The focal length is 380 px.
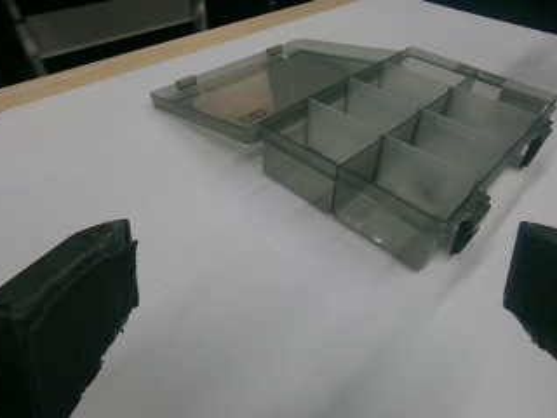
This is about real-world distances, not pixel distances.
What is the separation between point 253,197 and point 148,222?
0.068 m

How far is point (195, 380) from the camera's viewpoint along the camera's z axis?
16.9 cm

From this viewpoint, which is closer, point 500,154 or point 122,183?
point 500,154

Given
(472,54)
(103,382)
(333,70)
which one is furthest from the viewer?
(472,54)

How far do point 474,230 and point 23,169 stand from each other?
30.6 centimetres

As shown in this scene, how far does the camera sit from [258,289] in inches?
8.02

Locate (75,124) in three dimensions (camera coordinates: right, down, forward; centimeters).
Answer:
(-16.9, -7.1, 31.9)

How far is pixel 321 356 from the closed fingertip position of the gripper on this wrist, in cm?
8.9

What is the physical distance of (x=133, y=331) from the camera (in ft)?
0.610

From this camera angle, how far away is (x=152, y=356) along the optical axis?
0.177m

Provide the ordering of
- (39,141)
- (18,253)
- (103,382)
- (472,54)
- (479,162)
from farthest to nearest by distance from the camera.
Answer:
(472,54), (39,141), (479,162), (18,253), (103,382)

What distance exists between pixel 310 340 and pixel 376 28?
1.451 feet

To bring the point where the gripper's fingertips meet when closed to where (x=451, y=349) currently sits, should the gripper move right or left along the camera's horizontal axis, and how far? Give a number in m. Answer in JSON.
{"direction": "right", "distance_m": 0.071}

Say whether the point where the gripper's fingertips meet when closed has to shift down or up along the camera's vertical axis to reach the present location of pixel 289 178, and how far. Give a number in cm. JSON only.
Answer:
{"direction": "up", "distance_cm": 2.8}

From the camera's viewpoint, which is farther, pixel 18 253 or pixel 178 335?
pixel 18 253

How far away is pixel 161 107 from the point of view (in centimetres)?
33.2

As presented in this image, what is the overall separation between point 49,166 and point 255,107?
0.169m

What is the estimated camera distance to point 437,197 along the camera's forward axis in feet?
0.755

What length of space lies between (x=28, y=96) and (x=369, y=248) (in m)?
0.336

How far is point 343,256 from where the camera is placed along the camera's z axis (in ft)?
0.724

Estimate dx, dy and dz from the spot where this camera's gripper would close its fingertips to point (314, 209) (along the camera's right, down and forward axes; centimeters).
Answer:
(1.1, -0.7, 13.5)

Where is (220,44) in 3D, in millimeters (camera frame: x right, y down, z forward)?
(-68, -194, 446)

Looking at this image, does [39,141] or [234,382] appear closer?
[234,382]

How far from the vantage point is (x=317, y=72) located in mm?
388

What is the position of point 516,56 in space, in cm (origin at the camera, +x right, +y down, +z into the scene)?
(28.0, -17.9, 43.4)

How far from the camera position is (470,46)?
0.455 metres

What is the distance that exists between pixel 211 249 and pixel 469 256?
152 mm
